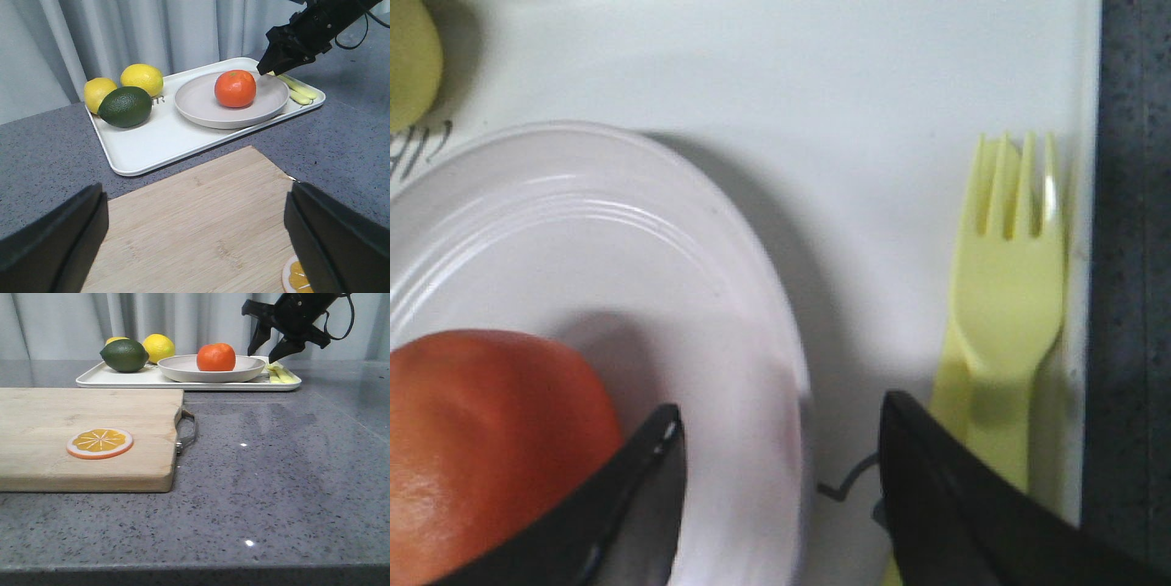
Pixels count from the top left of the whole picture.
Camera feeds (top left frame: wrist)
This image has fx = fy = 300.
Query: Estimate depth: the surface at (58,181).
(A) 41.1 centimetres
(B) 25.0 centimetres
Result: A
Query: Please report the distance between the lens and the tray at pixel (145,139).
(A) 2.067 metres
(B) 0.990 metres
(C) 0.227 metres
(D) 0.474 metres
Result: D
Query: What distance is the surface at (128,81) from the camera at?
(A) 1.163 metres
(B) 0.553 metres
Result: B
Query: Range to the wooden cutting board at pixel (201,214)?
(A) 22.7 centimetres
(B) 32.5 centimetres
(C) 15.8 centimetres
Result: B
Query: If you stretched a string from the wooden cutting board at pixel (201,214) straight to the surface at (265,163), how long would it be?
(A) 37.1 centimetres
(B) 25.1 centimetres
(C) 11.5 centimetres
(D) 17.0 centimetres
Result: C
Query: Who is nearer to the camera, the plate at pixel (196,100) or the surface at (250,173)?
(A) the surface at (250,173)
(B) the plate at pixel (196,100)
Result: A
